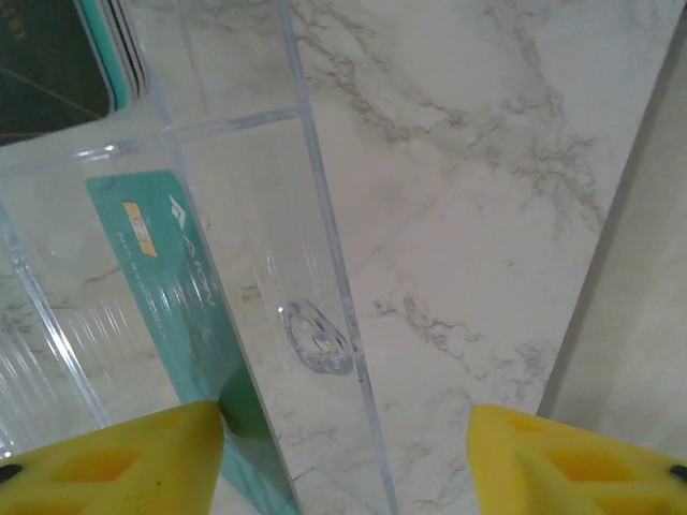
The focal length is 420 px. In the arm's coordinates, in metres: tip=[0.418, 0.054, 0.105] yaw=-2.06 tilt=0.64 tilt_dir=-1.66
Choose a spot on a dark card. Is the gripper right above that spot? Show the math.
Dark card: at (43, 64)
Going straight down, the gripper lands at: (214, 313)
Error right in the image ≈ -0.047 m
Error up in the image ≈ 0.085 m
Image right, in the arm's axes = (cos(yaw), sin(yaw)) = (cos(-2.06), sin(-2.06)) = (-0.470, -0.883)
Image up, in the arm's axes = (-sin(yaw), cos(yaw)) = (0.883, -0.470)
Move = error right × image right + error up × image up = -0.047 × (-0.470, -0.883) + 0.085 × (0.883, -0.470) = (0.097, 0.002) m
New position = tip + move = (0.418, 0.054) + (0.097, 0.002) = (0.515, 0.056) m
Distance to move = √(0.097² + 0.002²) = 0.097 m
Lined up (within 0.02 m)? 0.097 ≥ 0.02, so no
